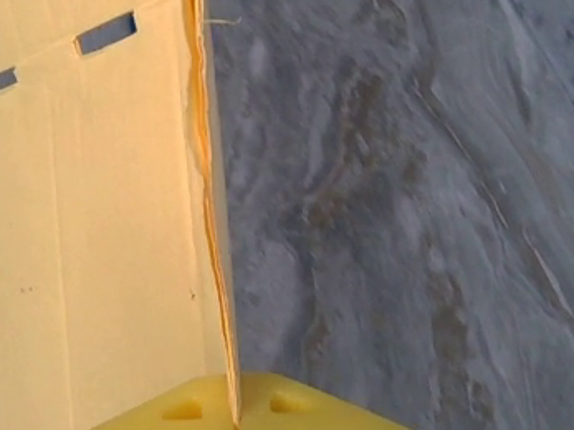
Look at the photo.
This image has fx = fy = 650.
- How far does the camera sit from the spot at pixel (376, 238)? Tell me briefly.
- Estimated at 17 inches.
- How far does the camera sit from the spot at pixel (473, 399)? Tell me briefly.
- Estimated at 17 inches.
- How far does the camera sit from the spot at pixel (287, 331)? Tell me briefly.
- Estimated at 16 inches.
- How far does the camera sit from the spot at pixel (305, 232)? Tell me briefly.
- Estimated at 17 inches.
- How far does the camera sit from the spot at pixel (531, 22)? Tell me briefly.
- Estimated at 23 inches.
